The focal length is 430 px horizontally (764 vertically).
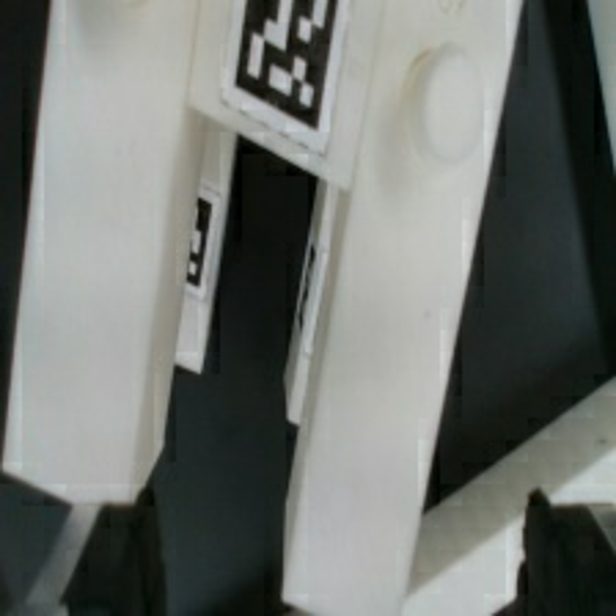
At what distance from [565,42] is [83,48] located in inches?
7.59

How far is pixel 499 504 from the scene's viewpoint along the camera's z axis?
19.8 centimetres

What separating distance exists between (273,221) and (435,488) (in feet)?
0.358

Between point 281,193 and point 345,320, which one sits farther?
point 281,193

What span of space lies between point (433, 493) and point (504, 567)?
3.8cm

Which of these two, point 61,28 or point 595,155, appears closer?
point 61,28

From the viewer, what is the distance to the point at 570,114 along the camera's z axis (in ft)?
0.649

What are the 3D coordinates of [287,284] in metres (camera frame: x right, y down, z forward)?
(-0.012, -0.005, 0.204)

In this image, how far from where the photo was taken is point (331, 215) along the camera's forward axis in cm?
17.9

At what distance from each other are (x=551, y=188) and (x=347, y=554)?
149 millimetres

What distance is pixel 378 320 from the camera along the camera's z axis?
0.109 meters

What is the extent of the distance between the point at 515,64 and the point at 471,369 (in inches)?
3.18

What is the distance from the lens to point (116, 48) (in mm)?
100

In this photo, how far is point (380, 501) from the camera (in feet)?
0.378

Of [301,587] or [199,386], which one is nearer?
[301,587]

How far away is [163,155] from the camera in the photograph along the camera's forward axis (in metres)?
0.103

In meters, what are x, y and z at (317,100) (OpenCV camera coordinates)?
(0.001, -0.028, 0.105)

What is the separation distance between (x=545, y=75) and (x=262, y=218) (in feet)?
0.435

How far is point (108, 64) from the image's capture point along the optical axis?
0.101 meters

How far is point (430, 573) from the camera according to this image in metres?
0.193

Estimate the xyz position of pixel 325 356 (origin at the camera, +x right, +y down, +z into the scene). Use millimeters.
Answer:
(3, 8, 111)
